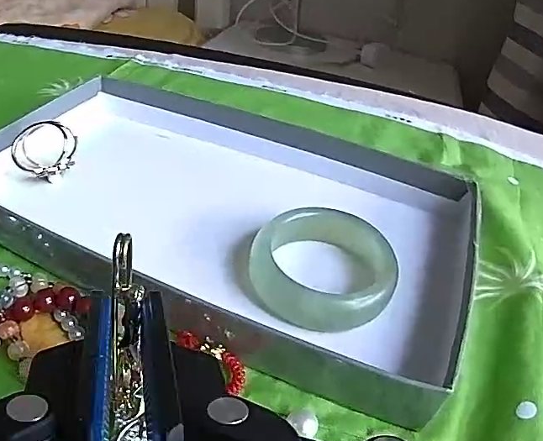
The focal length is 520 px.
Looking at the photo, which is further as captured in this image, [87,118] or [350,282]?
[87,118]

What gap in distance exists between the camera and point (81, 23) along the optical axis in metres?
0.96

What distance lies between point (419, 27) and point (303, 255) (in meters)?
0.93

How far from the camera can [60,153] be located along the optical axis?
32.1cm

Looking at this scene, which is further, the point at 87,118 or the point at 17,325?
the point at 87,118

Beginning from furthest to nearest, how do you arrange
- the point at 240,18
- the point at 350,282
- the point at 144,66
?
the point at 240,18 > the point at 144,66 > the point at 350,282

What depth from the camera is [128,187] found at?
1.033ft

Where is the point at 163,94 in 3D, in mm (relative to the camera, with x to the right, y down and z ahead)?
(-78, -94, 371)

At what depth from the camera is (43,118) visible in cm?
32.9

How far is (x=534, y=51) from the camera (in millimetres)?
716

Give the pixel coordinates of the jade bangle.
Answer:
(324, 266)

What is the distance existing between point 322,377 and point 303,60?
82.4 centimetres

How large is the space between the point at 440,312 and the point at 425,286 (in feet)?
0.07

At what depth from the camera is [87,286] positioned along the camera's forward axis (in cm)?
23.9

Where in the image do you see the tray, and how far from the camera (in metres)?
(462, 266), 0.268 metres

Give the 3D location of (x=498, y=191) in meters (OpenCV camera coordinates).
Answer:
(0.176, -0.019, 0.369)

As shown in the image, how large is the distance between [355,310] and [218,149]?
172 mm

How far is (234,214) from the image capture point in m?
0.31

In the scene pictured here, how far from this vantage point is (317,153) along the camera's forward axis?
351 mm
